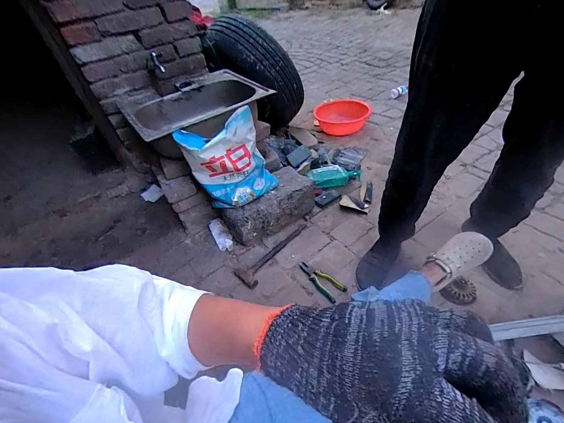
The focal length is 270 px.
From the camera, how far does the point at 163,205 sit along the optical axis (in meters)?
1.360

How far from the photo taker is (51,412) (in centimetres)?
19.4

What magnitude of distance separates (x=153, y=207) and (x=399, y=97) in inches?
69.83

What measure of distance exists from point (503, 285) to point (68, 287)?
115.2 cm

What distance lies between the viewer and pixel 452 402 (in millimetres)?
134

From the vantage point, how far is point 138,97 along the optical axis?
3.829 ft

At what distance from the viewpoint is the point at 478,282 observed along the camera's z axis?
913mm

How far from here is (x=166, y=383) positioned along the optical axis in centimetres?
30.1

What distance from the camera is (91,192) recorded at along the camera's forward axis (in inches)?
53.27

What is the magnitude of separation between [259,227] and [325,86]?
1.890m

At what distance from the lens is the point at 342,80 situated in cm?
248.4

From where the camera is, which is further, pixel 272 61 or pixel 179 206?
pixel 272 61

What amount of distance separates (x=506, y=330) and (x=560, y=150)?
49.9 centimetres

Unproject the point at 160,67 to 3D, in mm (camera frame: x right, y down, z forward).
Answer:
(-534, -631, 1172)

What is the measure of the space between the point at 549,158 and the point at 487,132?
42.03 inches

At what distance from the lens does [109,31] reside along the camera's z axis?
1.065m

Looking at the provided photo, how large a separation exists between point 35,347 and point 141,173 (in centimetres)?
133.2

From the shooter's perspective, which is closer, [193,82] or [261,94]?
[261,94]

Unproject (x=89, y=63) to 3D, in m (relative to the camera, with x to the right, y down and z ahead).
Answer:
(-0.747, -0.575, 1.039)

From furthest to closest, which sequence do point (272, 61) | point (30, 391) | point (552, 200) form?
point (272, 61) > point (552, 200) > point (30, 391)

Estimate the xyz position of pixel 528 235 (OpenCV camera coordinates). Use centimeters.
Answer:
(94.6, 9.2, 102.7)

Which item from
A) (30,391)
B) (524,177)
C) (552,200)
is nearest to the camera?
(30,391)

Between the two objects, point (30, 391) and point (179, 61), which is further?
point (179, 61)
